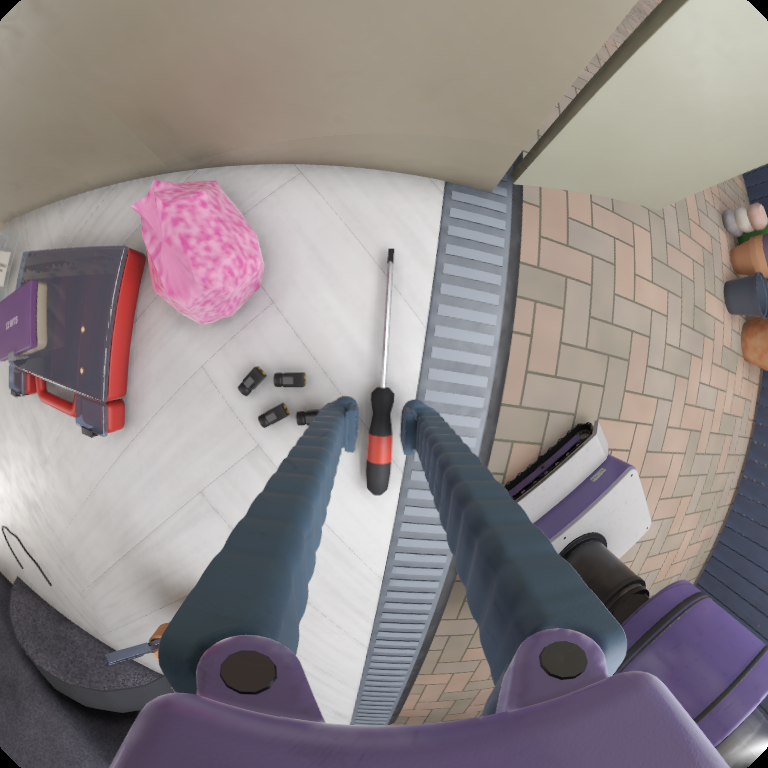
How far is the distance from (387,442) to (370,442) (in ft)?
0.060

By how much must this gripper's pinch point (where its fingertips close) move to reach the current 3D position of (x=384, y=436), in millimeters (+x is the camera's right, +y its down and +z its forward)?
(5, 17, 29)

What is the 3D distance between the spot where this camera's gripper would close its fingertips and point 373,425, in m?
0.034

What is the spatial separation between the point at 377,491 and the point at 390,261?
0.248 m

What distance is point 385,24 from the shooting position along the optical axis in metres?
0.110

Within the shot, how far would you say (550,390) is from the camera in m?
0.870

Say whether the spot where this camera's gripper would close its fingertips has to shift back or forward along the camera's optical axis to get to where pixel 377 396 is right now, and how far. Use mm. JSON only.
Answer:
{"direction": "forward", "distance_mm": 26}

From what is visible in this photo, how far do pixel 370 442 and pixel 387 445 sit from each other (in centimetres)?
1.8

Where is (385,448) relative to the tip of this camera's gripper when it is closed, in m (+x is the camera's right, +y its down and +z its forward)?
(0.006, 0.030, 0.031)

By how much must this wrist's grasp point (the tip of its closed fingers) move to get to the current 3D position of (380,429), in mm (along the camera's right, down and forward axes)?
(1, 9, 29)

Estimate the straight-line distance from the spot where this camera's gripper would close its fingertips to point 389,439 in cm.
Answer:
4.0

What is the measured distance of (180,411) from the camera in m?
0.345

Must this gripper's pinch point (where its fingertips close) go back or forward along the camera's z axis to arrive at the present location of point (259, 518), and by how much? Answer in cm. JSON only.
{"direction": "back", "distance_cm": 21.0}

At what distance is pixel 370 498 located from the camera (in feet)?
1.194

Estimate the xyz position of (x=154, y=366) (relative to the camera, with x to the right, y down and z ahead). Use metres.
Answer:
(-0.297, -0.023, 0.338)

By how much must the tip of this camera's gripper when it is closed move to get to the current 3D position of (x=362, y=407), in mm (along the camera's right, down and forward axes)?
(-20, -12, 51)

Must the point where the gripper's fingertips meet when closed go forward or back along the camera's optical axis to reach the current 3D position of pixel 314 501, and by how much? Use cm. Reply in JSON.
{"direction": "back", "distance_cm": 18.6}

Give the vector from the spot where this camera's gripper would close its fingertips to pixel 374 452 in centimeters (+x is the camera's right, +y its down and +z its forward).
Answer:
(-0.6, 3.4, 3.1)

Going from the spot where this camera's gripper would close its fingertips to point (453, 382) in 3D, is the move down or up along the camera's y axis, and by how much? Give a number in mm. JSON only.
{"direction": "up", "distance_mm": 40}

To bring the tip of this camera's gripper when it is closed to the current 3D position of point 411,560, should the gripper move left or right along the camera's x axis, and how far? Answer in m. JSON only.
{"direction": "right", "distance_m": 0.040}
